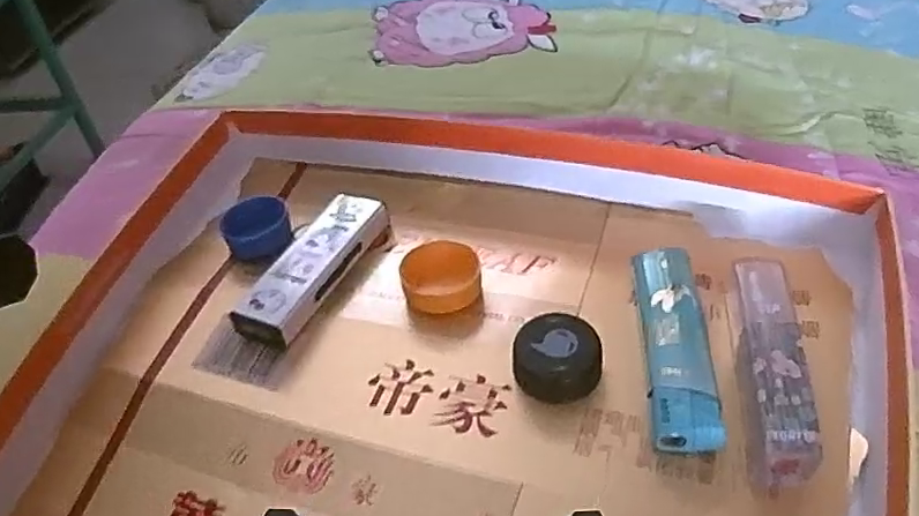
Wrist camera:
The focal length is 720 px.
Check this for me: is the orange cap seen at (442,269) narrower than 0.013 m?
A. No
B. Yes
A
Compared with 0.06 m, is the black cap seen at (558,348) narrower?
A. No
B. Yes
B
